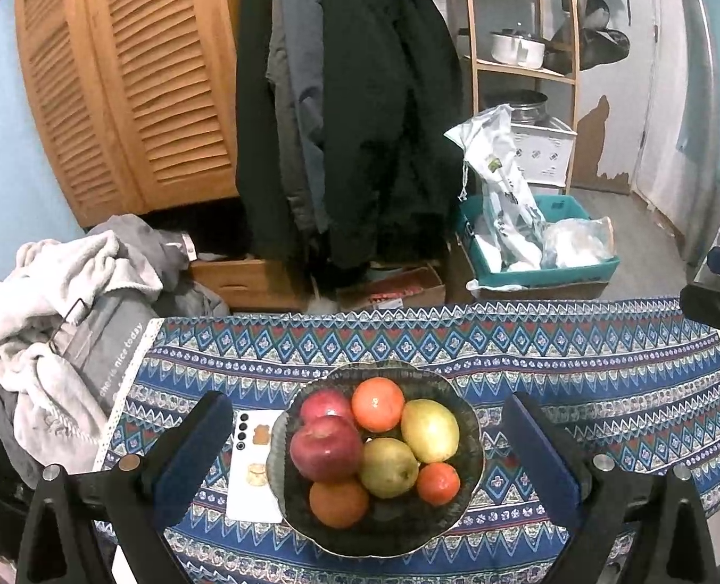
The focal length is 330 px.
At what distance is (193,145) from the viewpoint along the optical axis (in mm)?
631

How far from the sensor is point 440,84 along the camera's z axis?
518mm

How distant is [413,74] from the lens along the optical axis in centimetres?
49.8

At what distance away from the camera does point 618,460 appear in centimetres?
28.5

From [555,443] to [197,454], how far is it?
10.4 centimetres

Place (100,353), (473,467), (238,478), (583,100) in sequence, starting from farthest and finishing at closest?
(583,100) → (100,353) → (238,478) → (473,467)

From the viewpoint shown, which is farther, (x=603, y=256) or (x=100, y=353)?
(x=603, y=256)

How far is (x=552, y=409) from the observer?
0.35 meters

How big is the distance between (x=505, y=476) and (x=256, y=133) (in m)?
0.67

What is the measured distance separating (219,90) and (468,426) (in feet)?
2.40

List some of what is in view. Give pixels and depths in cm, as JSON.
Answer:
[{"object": "patterned blue tablecloth", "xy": [606, 381], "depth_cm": 37.3}, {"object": "wooden louvred cabinet", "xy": [128, 73], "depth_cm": 48.2}, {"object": "white phone", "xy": [256, 463], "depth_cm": 35.5}, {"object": "dark bowl", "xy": [468, 453], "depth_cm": 30.4}]

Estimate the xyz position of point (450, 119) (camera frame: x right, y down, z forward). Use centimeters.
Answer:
(17.5, -33.9, 55.7)

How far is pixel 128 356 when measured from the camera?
46.8 cm

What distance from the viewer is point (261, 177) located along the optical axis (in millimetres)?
605

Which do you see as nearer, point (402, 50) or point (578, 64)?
point (402, 50)

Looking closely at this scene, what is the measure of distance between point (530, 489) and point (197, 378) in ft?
1.59

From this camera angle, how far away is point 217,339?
19.20 inches

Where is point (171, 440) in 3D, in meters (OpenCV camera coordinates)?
(-0.054, 0.042, 0.075)
